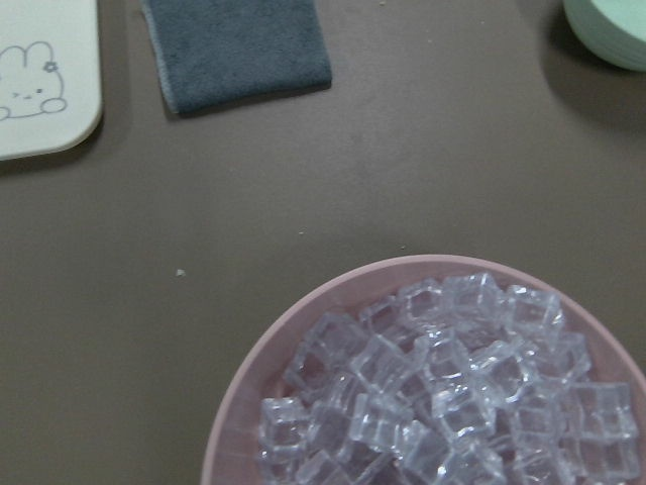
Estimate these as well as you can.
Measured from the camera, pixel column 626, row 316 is 31.0 cm away.
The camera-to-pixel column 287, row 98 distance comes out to 35.0 cm.
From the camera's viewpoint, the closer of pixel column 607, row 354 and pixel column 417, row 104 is pixel column 607, row 354.
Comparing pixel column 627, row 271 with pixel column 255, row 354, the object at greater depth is pixel column 627, row 271.
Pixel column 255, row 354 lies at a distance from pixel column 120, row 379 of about 14.0 cm.
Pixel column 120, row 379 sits 29.7 cm from the camera.
